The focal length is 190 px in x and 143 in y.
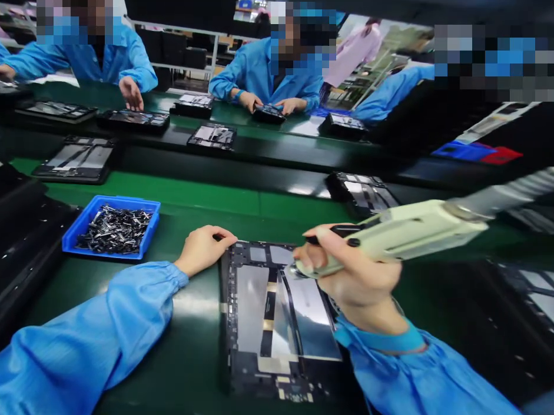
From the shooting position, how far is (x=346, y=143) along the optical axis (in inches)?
41.48

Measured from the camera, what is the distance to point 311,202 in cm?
58.8

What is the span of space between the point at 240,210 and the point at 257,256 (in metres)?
0.161

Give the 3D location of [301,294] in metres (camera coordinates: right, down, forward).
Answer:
(0.040, 0.220, 0.398)

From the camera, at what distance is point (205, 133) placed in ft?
2.143

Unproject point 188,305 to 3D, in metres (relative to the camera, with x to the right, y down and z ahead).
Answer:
(-0.126, 0.198, 0.250)

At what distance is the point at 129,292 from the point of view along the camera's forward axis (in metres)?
0.169

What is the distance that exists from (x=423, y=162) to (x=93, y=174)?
1316mm

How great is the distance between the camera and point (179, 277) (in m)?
0.215

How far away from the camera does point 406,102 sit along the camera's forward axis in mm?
1043

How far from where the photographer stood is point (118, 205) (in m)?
0.271

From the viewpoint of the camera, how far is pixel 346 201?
626mm

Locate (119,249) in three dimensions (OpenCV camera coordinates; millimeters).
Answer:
(-243, 93, 232)

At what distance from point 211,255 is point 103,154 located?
0.473 meters

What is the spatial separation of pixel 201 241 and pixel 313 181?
0.477 metres

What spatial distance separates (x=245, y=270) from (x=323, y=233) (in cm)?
18.2

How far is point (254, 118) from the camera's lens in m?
0.940
